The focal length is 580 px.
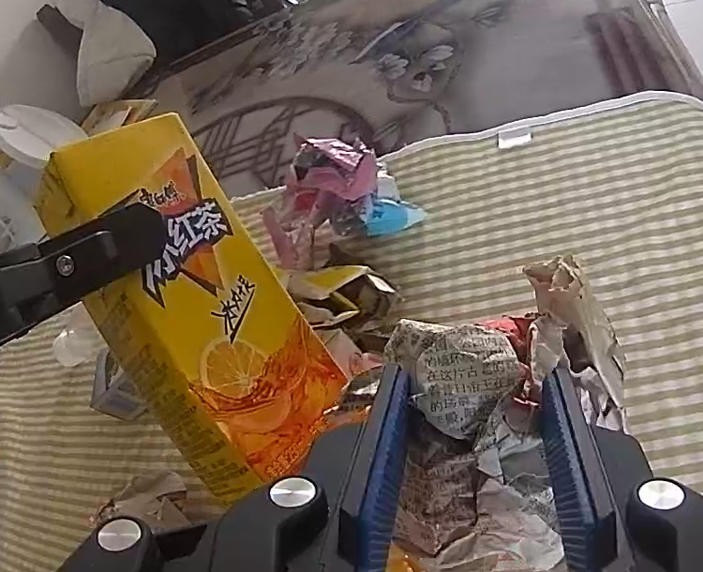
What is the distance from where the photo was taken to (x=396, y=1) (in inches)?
24.38

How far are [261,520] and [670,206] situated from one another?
0.311 metres

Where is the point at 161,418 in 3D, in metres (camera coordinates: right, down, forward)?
(-0.064, 0.043, 0.180)

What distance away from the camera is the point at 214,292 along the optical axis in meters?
0.181

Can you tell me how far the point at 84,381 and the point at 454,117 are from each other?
1.325ft

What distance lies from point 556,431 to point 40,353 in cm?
60.5

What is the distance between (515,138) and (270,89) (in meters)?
0.334

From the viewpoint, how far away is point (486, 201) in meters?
0.375

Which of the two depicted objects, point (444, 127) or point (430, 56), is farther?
point (430, 56)

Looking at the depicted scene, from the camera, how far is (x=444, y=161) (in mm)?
415

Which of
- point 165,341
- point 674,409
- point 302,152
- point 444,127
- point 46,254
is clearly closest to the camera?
point 46,254

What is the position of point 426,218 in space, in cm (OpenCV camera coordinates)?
(5.1, -4.6, 39.3)

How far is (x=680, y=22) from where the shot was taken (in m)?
1.424

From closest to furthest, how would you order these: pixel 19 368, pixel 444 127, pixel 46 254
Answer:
pixel 46 254, pixel 444 127, pixel 19 368

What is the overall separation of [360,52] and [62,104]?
0.646 metres

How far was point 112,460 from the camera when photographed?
1.377ft

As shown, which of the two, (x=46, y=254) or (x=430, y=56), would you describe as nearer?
(x=46, y=254)

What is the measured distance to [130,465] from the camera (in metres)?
0.407

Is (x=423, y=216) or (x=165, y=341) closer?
(x=165, y=341)

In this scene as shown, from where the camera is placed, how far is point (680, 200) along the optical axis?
0.983 ft

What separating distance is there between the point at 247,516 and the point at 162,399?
4.31 inches

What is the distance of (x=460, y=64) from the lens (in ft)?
1.591

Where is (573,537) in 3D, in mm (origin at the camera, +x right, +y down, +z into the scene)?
(31, 38, 75)
